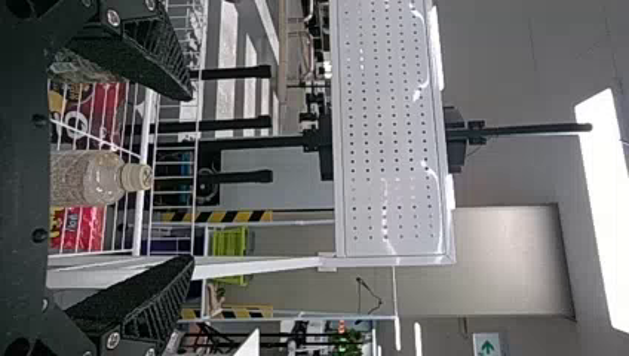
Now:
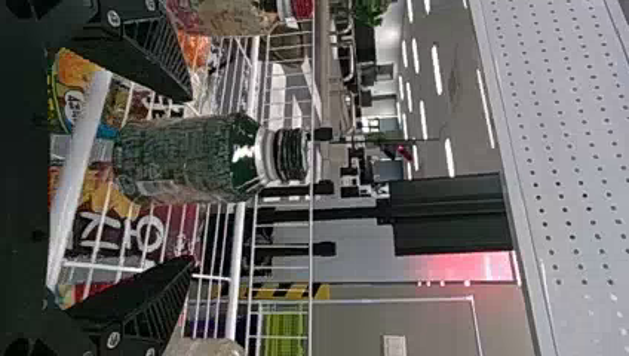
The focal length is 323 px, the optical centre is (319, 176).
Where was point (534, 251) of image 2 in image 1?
[341, 134]
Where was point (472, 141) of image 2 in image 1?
hidden
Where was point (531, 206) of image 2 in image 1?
[344, 106]
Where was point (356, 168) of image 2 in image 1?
[315, 113]
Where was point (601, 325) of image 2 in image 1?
[369, 175]
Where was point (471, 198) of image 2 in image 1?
hidden
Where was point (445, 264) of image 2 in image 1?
hidden
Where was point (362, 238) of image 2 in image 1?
[303, 171]
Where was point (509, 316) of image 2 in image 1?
hidden
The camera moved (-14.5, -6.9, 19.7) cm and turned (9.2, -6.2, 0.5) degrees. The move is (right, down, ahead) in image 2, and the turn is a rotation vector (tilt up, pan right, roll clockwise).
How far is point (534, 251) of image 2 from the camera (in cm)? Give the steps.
Match in image 1: (341, 134)
Lens distortion: small
With the camera's turn undone = (341, 134) rotated by (-9.2, 6.2, -0.5) degrees = (376, 186)
Disparity in x = 376 - 534 = -158 px
Pixels from centre = 376 - 319 = 57 px
Depth = (focal length * move right - pixels from centre * move ahead) / disparity = (323 * (-14.5) - 57 * 19.7) / (-158) = (-4683.5 - 1122.9) / (-158) = -5806.4 / (-158) = 36.7 cm
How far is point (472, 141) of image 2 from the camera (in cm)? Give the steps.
Match in image 1: hidden, so can't triangulate
Estimated depth: about 487.7 cm
